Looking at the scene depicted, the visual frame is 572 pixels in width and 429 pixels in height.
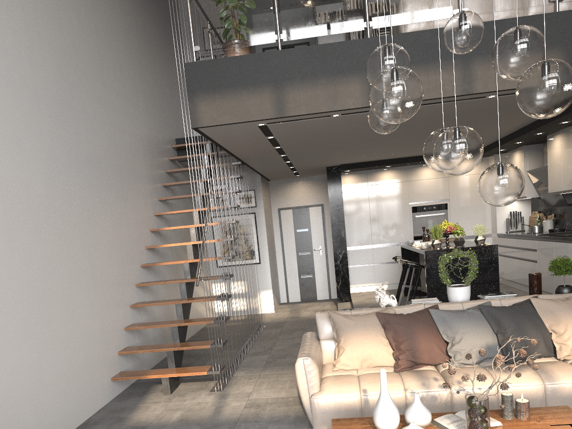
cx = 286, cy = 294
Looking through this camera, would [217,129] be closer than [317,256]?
Yes

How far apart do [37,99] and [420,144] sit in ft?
17.1

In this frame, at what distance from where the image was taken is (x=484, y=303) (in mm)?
4246

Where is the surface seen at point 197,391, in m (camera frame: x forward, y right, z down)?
(5.13, -0.93, 1.03)

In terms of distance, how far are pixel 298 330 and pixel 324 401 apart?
13.4 ft

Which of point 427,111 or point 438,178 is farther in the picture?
point 438,178

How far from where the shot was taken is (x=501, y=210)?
28.8 ft

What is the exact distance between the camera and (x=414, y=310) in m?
4.33

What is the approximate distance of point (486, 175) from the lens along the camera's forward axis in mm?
2668

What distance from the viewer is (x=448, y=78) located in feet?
14.6

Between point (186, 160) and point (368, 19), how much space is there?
4342 millimetres

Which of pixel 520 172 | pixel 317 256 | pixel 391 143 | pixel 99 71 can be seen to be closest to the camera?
pixel 520 172

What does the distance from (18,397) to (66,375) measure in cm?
67

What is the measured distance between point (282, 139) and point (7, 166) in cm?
302

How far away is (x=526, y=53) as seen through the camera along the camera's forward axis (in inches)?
88.9

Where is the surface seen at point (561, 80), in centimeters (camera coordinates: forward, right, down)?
(199, 112, -87)

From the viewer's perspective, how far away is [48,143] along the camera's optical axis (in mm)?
4377

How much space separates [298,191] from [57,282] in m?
6.83

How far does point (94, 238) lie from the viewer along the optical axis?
16.6 feet

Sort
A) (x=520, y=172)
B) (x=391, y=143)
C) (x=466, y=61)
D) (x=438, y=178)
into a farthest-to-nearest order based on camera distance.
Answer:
(x=438, y=178)
(x=391, y=143)
(x=466, y=61)
(x=520, y=172)

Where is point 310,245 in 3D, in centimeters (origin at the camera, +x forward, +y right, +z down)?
(1054, 52, -105)

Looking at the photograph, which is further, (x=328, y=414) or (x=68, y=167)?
(x=68, y=167)

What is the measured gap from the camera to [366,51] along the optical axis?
14.7ft
